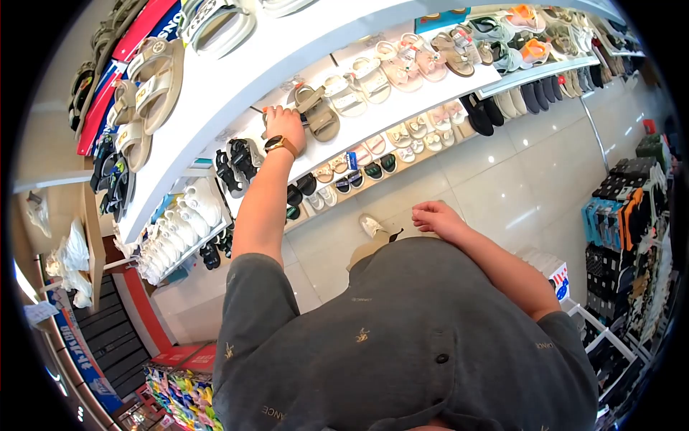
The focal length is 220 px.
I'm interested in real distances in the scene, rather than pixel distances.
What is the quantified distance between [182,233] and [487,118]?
4.984 feet

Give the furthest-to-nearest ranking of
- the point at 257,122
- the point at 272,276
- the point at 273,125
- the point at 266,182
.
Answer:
the point at 257,122 > the point at 273,125 > the point at 266,182 > the point at 272,276

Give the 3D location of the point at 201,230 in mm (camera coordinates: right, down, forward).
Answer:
(-560, 39, 677)

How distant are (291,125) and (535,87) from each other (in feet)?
4.53

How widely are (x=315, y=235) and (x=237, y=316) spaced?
137.1cm

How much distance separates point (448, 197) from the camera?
1433mm

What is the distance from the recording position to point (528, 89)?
805 mm

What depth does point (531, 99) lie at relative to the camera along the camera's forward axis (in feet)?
2.71

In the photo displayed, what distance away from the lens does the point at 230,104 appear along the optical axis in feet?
0.58

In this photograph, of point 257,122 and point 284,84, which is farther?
point 257,122

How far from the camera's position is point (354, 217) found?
1507 millimetres

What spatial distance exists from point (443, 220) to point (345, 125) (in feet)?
1.15

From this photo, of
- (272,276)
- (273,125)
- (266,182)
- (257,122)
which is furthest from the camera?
(257,122)

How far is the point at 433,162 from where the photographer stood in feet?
4.43

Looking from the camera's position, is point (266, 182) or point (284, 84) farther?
point (284, 84)

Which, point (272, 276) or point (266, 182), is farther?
point (266, 182)

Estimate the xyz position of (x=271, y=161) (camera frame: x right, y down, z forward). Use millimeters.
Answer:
(-160, -115, 403)

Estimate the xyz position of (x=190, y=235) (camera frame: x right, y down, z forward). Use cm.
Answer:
(-63.0, 6.1, 68.5)

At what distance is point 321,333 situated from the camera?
22.3 centimetres

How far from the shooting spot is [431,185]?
4.622 feet

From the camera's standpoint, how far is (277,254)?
1.123 feet

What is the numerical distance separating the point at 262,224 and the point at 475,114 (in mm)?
1130

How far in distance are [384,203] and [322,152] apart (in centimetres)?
94.3
